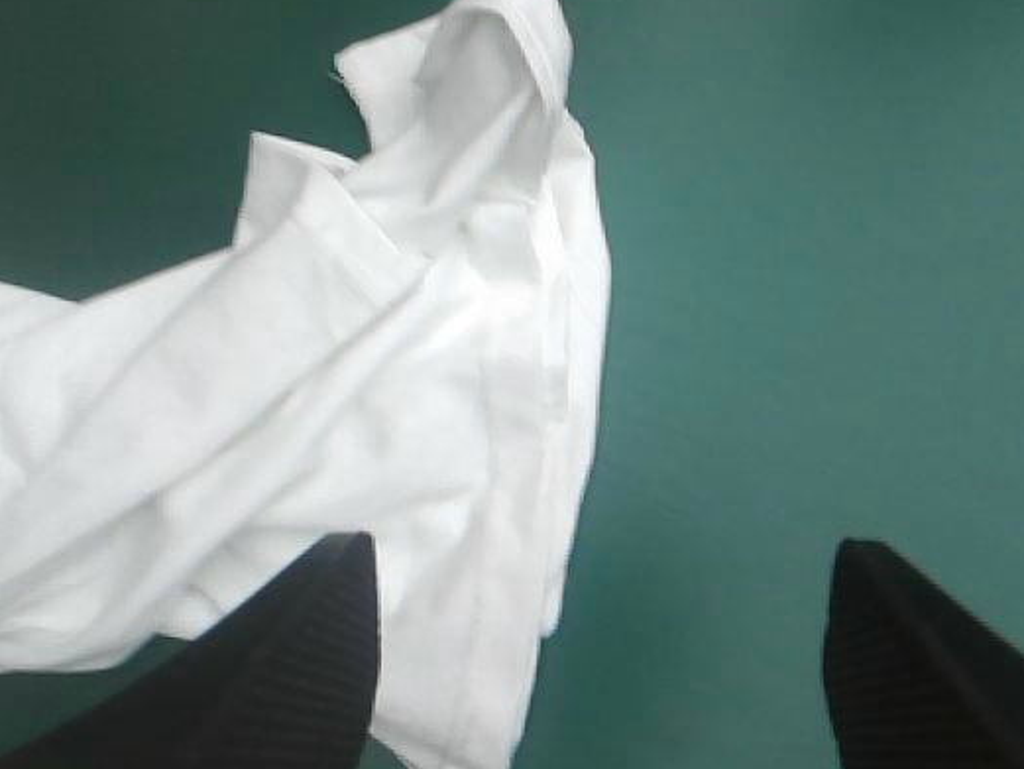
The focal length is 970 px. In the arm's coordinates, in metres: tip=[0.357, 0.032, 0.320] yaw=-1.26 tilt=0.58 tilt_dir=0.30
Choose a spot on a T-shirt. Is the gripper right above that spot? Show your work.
T-shirt: at (362, 376)
Going straight down, the gripper lands at: (587, 579)
Offset right in the image: about -0.086 m
Offset up in the image: about 0.073 m
Image right, in the arm's axes = (cos(yaw), sin(yaw)) = (cos(-1.26), sin(-1.26)) = (0.306, -0.952)
Image up, in the arm's axes = (-sin(yaw), cos(yaw)) = (0.952, 0.306)
Move = offset right * image right + offset up * image up = -0.086 * (0.306, -0.952) + 0.073 * (0.952, 0.306) = (0.043, 0.104) m
Goal = tip + move = (0.357, 0.032) + (0.043, 0.104) = (0.400, 0.136) m
Length of the move = sqrt(0.043^2 + 0.104^2) = 0.113 m
Lined up (within 0.02 m)? 0.113 >= 0.02, so no
